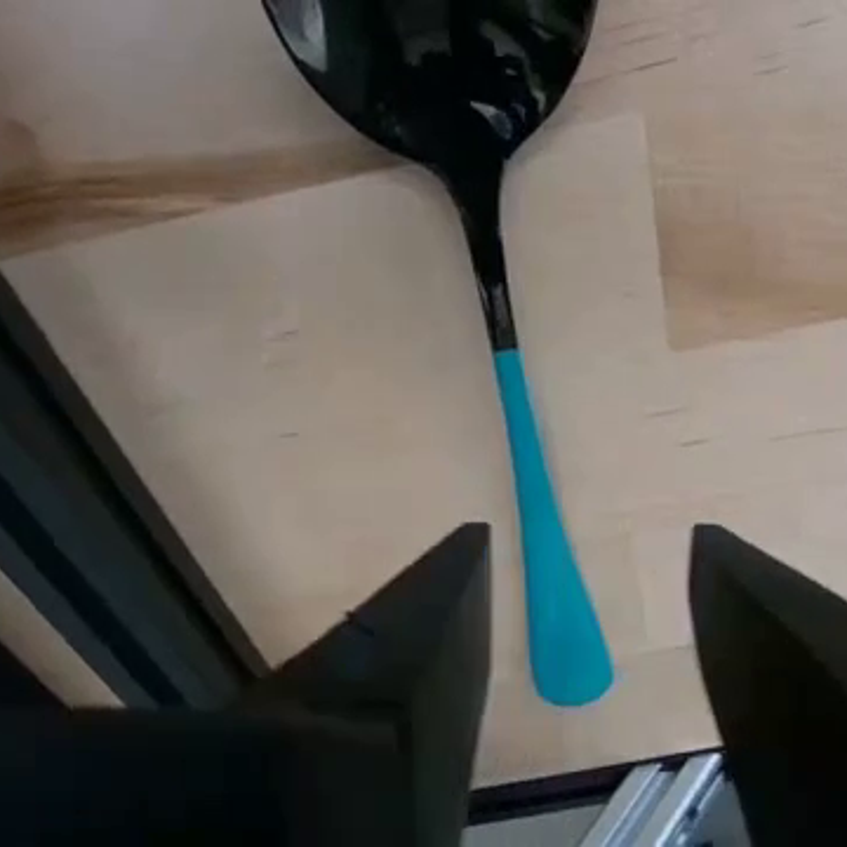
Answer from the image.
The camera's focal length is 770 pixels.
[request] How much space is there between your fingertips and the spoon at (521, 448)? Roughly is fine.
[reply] That's about 0.06 metres.
